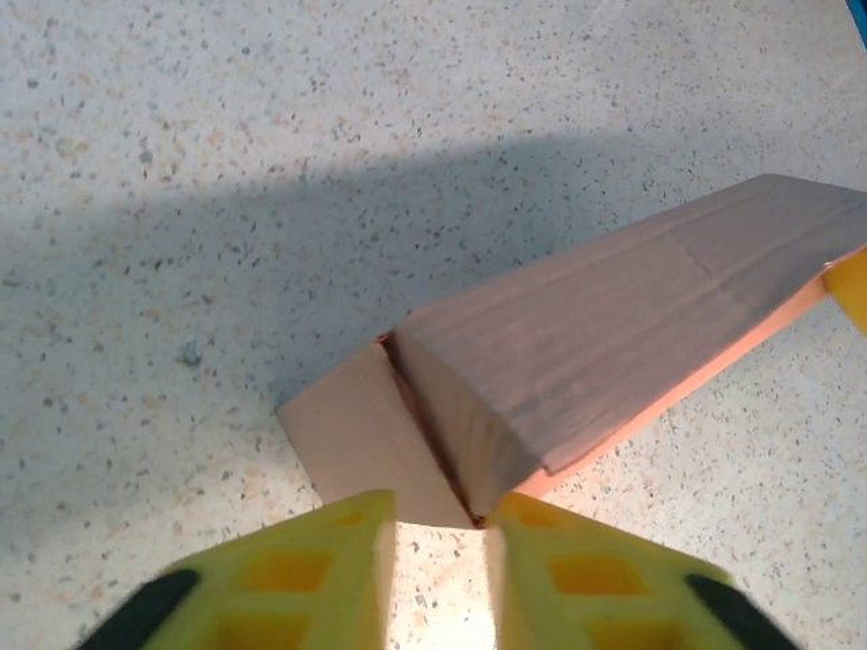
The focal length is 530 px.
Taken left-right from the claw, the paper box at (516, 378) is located 1.4 cm right.
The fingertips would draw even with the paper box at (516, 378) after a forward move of 1.5 cm.
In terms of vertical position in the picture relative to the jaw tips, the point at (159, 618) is further down.
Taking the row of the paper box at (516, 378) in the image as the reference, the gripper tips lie below it.
